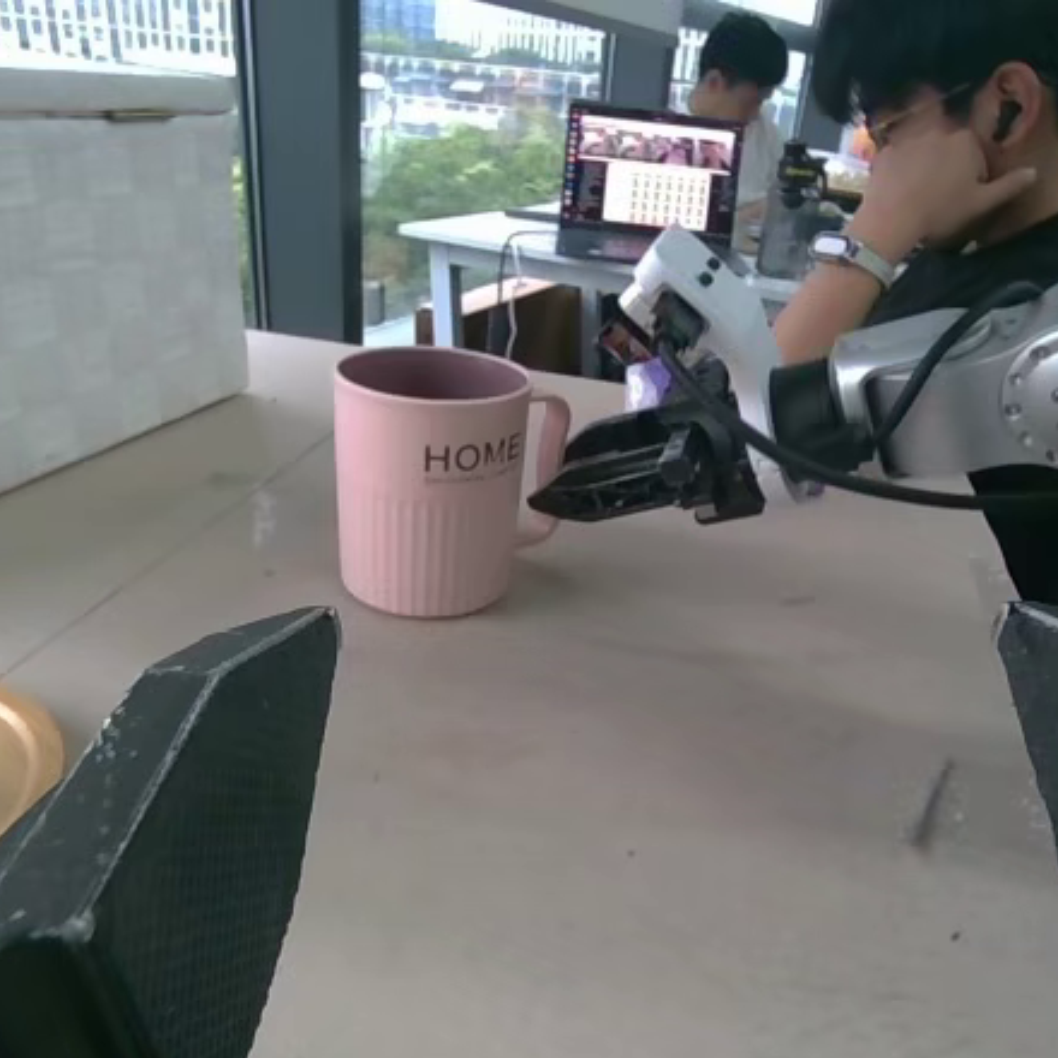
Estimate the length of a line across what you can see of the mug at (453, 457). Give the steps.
True span ≈ 11.6 cm
Edges: (453, 349), (453, 616)
Span in the image = 616 − 349 = 267 px
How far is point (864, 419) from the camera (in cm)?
35.3
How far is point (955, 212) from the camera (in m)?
0.779
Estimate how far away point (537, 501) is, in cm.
43.2
